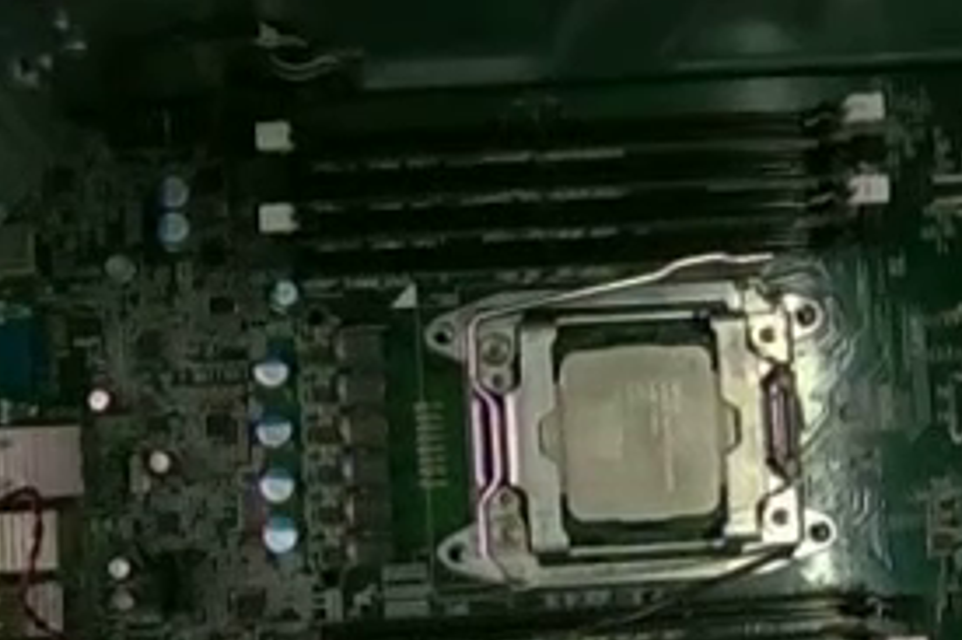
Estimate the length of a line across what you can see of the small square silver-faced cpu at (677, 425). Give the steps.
True size: about 8.4 cm
Edges: (469, 440), (797, 418)
Size in the image = sqrt((797 - 469)^2 + (440 - 418)^2) = 329 px
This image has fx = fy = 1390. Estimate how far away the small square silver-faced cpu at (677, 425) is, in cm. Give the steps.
Distance from the camera = focal length * true size / size in the image = 1390 * 8.4 / 329 = 35.5 cm
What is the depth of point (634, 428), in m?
0.348
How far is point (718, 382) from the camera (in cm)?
35.0
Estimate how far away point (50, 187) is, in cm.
35.6
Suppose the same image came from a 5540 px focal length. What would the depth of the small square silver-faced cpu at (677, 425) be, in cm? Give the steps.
Distance from the camera = focal length * true size / size in the image = 5540 * 8.4 / 329 = 141.4 cm
